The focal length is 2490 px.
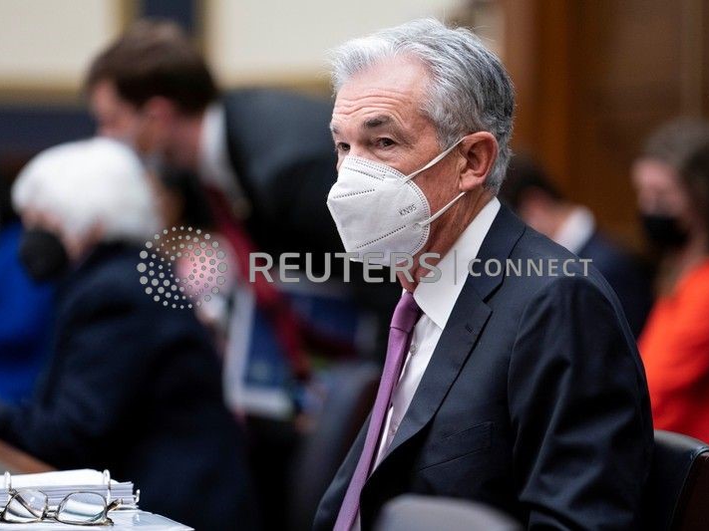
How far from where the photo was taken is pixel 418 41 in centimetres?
339

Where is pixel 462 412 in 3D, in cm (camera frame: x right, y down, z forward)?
(14, 19, 322)

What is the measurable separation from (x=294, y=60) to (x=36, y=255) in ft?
27.9

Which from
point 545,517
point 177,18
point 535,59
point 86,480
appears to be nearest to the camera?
point 545,517

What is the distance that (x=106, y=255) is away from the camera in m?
5.65

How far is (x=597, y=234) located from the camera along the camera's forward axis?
27.4 feet

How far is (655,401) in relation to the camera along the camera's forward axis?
6.13 metres

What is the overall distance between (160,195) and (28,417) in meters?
1.24

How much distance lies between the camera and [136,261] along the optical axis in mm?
5572

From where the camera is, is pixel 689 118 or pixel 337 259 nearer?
pixel 337 259

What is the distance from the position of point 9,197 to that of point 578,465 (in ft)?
25.2

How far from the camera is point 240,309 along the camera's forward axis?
7.79 metres

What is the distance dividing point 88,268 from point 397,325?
86.7 inches

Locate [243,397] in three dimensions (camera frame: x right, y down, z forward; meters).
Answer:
(-0.35, 0.41, 7.82)

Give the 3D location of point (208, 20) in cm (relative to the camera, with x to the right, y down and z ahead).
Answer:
(-88, -148, 1499)

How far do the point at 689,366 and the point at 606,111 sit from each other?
357cm

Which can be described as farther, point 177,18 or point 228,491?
point 177,18

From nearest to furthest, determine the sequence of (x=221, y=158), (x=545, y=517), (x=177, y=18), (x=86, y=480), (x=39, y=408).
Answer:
(x=545, y=517) < (x=86, y=480) < (x=39, y=408) < (x=221, y=158) < (x=177, y=18)

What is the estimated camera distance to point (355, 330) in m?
7.85

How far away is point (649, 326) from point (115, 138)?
159 centimetres

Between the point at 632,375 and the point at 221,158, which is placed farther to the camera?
the point at 221,158

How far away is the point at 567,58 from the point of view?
9857mm

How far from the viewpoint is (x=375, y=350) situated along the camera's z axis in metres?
7.10
